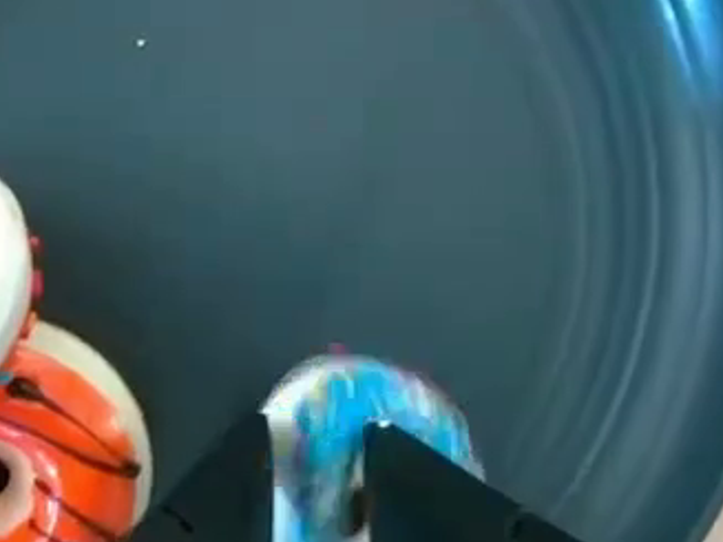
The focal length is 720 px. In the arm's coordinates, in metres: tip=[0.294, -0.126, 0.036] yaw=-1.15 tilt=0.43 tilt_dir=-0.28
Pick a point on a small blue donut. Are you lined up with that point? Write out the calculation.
Small blue donut: at (350, 501)
Where the gripper would land: (328, 450)
Error right in the picture ≈ 0.002 m
Error up in the picture ≈ -0.006 m
Picture right, in the arm's axes = (cos(yaw), sin(yaw)) = (cos(-1.15), sin(-1.15)) = (0.408, -0.913)
Picture up, in the arm's axes = (-sin(yaw), cos(yaw)) = (0.913, 0.408)
Move = error right × picture right + error up × picture up = 0.002 × (0.408, -0.913) + (-0.006) × (0.913, 0.408) = (-0.005, -0.004) m
Goal = tip + move = (0.294, -0.126) + (-0.005, -0.004) = (0.289, -0.130) m
Distance to move = √((-0.005)² + (-0.004)²) = 0.006 m
Lined up (within 0.02 m)? 0.006 < 0.02, so yes
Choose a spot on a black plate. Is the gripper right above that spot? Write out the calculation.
Black plate: at (500, 186)
Where the gripper would land: (328, 450)
Error right in the picture ≈ 0.061 m
Error up in the picture ≈ 0.051 m
Picture right, in the arm's axes = (cos(yaw), sin(yaw)) = (cos(-1.15), sin(-1.15)) = (0.408, -0.913)
Picture up, in the arm's axes = (-sin(yaw), cos(yaw)) = (0.913, 0.408)
Move = error right × picture right + error up × picture up = 0.061 × (0.408, -0.913) + 0.051 × (0.913, 0.408) = (0.071, -0.035) m
Goal = tip + move = (0.294, -0.126) + (0.071, -0.035) = (0.365, -0.161) m
Distance to move = √(0.071² + (-0.035)²) = 0.079 m
Lined up (within 0.02 m)? 0.079 ≥ 0.02, so no
